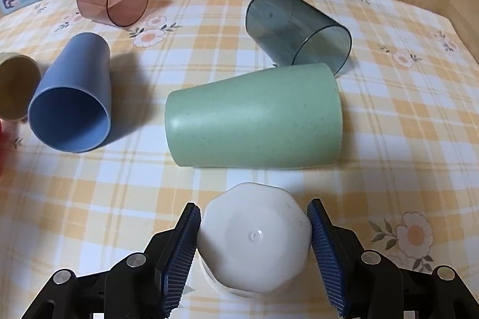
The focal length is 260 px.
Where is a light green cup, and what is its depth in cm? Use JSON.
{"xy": [273, 118], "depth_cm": 14.7}
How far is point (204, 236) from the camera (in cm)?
10.2
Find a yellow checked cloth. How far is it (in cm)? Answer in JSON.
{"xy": [429, 179], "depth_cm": 19.6}
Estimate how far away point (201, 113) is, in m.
0.152
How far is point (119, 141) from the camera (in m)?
0.202
